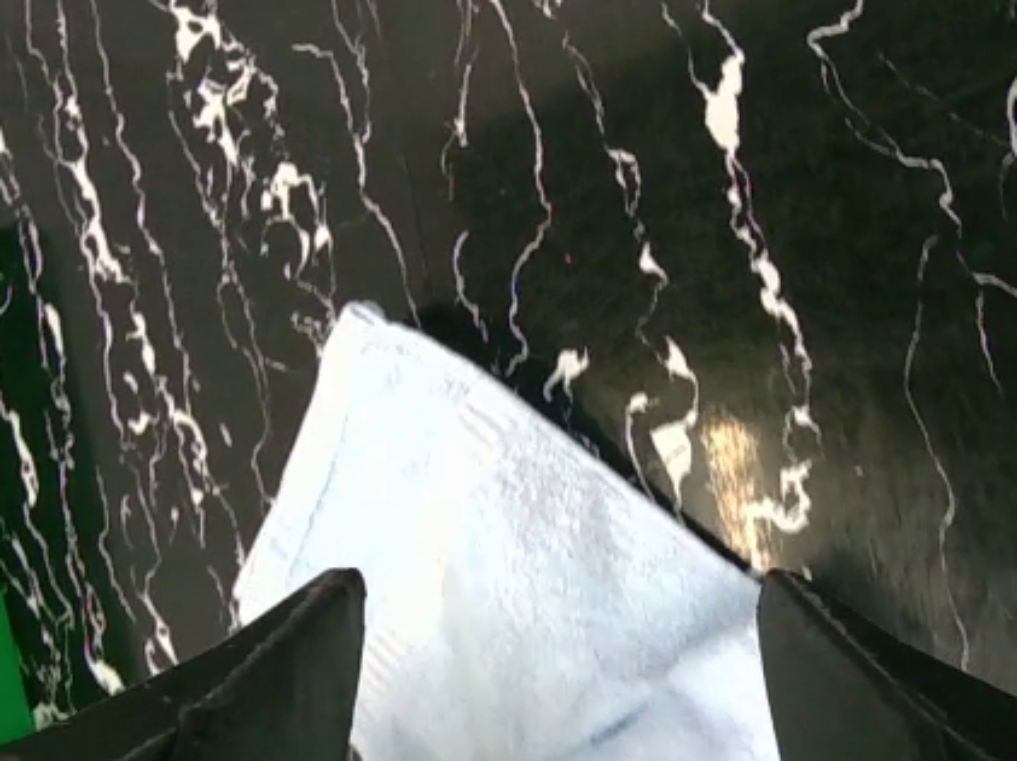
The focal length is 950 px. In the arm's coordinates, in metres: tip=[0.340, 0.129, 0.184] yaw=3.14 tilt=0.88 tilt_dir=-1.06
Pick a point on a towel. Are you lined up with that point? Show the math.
Towel: pixel (564, 709)
Where the gripper would land, going straight down: (846, 470)
Gap right in the picture ≈ -0.094 m
Gap up in the picture ≈ -0.090 m
Picture right, in the arm's axes = (cos(yaw), sin(yaw)) = (cos(3.14), sin(3.14)) = (-1.000, 0.002)
Picture up, in the arm's axes = (-sin(yaw), cos(yaw)) = (-0.002, -1.000)
Move = gap right × picture right + gap up × picture up = -0.094 × (-1.000, 0.002) + (-0.090) × (-0.002, -1.000) = (0.094, 0.090) m
Target = tip + move = (0.340, 0.129) + (0.094, 0.090) = (0.434, 0.219) m
Distance to move = √(0.094² + 0.090²) = 0.130 m
Lined up (within 0.02 m)? 0.130 ≥ 0.02, so no
